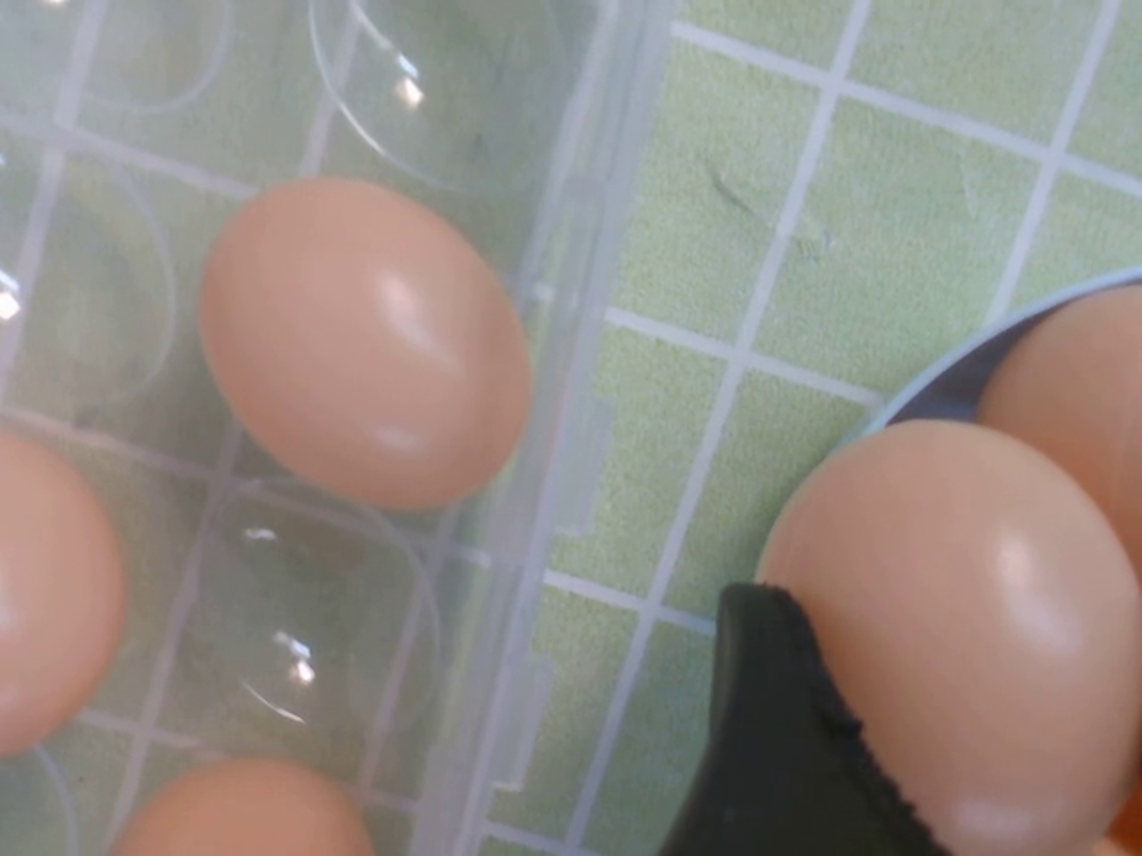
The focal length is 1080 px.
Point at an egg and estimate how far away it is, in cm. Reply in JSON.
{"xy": [366, 346], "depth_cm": 14.3}
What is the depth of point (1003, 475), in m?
0.120
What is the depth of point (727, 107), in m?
0.181
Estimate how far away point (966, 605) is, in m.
0.112
